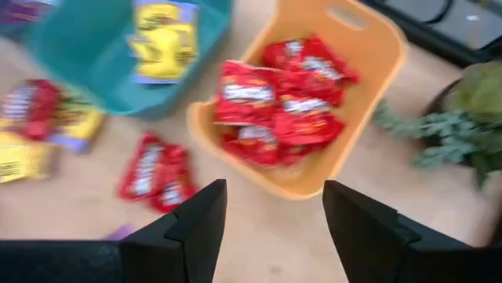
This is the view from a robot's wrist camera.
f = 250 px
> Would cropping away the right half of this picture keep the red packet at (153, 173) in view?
yes
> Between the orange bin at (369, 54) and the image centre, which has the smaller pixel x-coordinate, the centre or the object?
the centre
